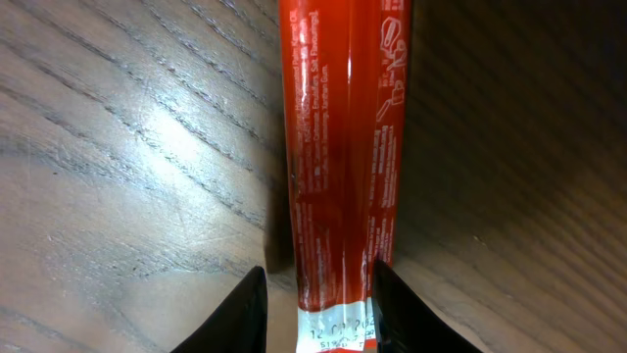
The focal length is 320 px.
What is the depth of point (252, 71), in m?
0.077
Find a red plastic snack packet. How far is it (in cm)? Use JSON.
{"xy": [345, 37], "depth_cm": 6.7}
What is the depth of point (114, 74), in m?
0.076
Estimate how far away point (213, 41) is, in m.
0.074
